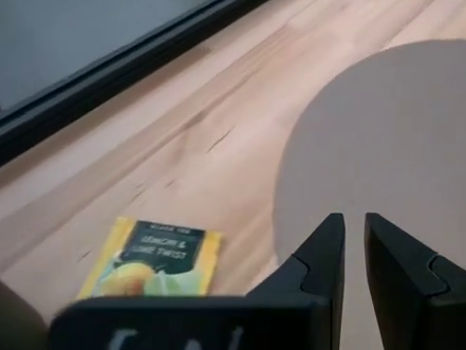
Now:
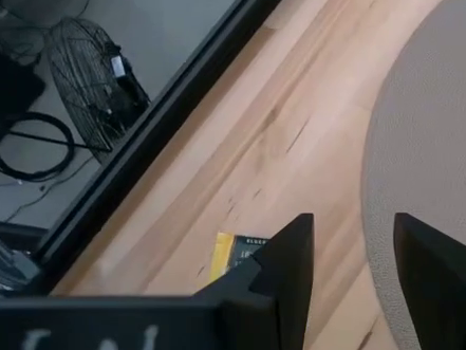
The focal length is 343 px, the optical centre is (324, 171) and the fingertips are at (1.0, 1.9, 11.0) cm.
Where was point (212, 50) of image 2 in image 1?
[144, 50]
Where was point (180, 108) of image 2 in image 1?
[95, 92]
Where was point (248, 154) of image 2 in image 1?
[167, 147]
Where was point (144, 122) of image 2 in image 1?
[49, 93]
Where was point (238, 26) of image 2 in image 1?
[178, 36]
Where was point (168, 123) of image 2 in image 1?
[78, 101]
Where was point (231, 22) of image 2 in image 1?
[172, 31]
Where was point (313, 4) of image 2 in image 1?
[252, 39]
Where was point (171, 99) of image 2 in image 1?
[89, 80]
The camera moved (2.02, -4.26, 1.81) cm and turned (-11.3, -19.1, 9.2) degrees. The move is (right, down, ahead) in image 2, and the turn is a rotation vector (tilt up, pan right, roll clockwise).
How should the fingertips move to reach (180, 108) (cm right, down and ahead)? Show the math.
Match in image 1: (95, 92)
Lens distortion: small
Without the rotation = (95, 92) rotated by (11.3, 19.1, -9.2) degrees = (214, 61)
Shift in y = 61 - 108 = -47 px
Pixels from centre = 61 - 171 = -110 px
Depth = (focal length * move down - pixels from centre * move ahead) / shift = (343 * (-4.26) - (-110) * 1.81) / (-47) = (-1461.18 - (-199.1)) / (-47) = -1262.08 / (-47) = 26.9 cm
Right of the camera = (x - centre x) * depth / focal length = (180 - 324) * 26.9 / 343 = -11.3 cm
Down from the camera = (y - centre y) * depth / focal length = (108 - 171) * 26.9 / 343 = -4.9 cm
From the fingertips = (right, down, depth) - fingertips = (-11.3, -4.9, 26.9) - (1.0, 1.9, 11.0) = (-12.3, -6.8, 15.9) cm
Between the fingers? no
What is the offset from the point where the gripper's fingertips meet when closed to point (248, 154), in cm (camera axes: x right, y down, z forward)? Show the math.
Match in image 1: (167, 147)
Lens distortion: small
Without the rotation = (167, 147) rotated by (11.3, 19.1, -9.2) degrees = (282, 98)
Shift in y = 98 - 154 = -56 px
Pixels from centre = 98 - 171 = -73 px
Depth = (focal length * move down - pixels from centre * move ahead) / shift = (343 * (-4.26) - (-73) * 1.81) / (-56) = (-1461.18 - (-132.13)) / (-56) = -1329.05 / (-56) = 23.7 cm
Right of the camera = (x - centre x) * depth / focal length = (248 - 324) * 23.7 / 343 = -5.3 cm
Down from the camera = (y - centre y) * depth / focal length = (154 - 171) * 23.7 / 343 = -1.2 cm
From the fingertips = (right, down, depth) - fingertips = (-5.3, -1.2, 23.7) - (1.0, 1.9, 11.0) = (-6.3, -3.1, 12.7) cm
Between the fingers? no
